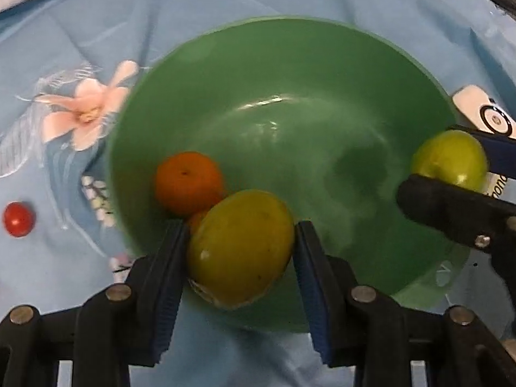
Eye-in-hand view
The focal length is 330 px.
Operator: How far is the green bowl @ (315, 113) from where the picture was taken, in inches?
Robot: Roughly 10.4 inches
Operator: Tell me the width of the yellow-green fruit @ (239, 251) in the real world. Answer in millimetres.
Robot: Roughly 31 millimetres
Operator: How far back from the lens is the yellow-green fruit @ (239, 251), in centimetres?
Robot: Roughly 9.7 centimetres
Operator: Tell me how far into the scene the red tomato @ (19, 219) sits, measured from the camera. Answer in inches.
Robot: Roughly 8.4 inches
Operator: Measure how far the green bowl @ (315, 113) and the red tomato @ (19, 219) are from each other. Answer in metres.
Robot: Roughly 0.253 metres
